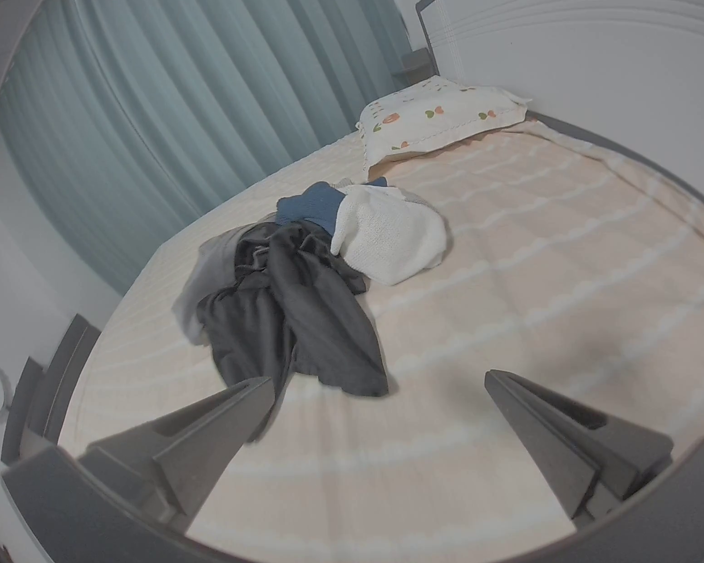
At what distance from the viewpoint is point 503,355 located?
0.182 meters

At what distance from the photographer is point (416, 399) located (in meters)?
0.196

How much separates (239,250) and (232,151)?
4.178 feet

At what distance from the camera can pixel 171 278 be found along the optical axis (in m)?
0.748

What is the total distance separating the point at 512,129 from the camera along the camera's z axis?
399 millimetres

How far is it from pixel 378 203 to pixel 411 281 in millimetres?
103

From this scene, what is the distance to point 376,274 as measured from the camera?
0.292 metres

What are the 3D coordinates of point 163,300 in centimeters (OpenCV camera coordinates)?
(-60.9, 7.0, 65.3)

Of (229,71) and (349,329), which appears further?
(229,71)

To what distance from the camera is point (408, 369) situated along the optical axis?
219mm

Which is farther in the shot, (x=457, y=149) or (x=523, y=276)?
(x=457, y=149)

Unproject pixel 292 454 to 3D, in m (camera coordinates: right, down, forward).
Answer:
(-0.062, 0.176, 0.209)

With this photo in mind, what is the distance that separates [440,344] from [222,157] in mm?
1604

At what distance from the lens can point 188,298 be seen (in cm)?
34.7

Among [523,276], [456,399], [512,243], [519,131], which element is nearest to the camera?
[456,399]

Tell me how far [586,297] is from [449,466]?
0.662ft

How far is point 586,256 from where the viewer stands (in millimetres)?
188

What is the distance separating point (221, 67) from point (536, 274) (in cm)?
162.5

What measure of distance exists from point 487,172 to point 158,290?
3.528 feet

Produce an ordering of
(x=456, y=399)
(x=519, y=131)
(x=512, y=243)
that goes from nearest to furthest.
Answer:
(x=456, y=399)
(x=512, y=243)
(x=519, y=131)

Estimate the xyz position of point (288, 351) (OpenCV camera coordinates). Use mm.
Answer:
(-76, 84, 276)

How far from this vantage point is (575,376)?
138 mm

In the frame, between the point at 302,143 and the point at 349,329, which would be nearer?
the point at 349,329
